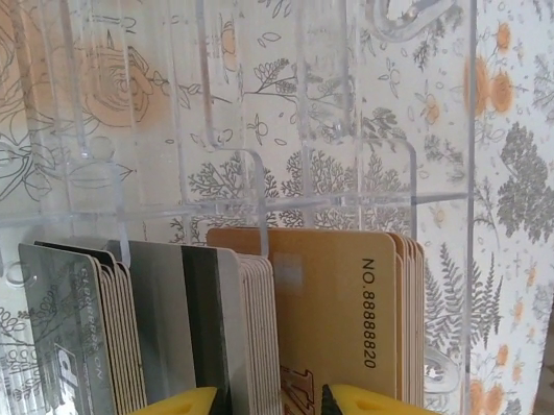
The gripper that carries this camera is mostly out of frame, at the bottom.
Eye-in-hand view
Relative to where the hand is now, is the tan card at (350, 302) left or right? Right, as far as I can tell.
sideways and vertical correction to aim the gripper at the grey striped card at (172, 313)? Move 0.9 in to the left and 0.7 in up to align with the grey striped card at (172, 313).
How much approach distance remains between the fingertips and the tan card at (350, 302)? Roughly 0.2 in.
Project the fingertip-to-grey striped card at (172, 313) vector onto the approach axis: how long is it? 0.5 in.
